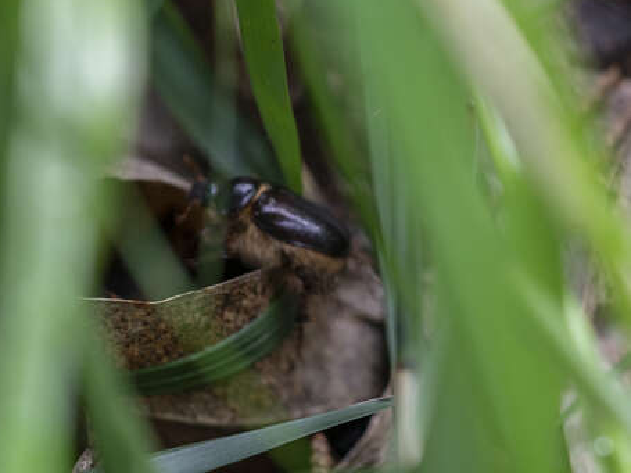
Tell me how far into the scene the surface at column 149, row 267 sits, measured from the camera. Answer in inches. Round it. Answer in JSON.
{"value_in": 4}
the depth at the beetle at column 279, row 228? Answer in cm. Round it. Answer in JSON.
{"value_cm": 14}
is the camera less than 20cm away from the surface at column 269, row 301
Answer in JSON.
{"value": true}
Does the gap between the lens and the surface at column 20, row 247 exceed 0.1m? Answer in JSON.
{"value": false}
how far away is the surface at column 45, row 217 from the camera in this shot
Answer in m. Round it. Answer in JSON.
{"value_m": 0.06}
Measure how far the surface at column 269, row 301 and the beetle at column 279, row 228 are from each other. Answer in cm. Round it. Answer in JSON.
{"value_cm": 2}
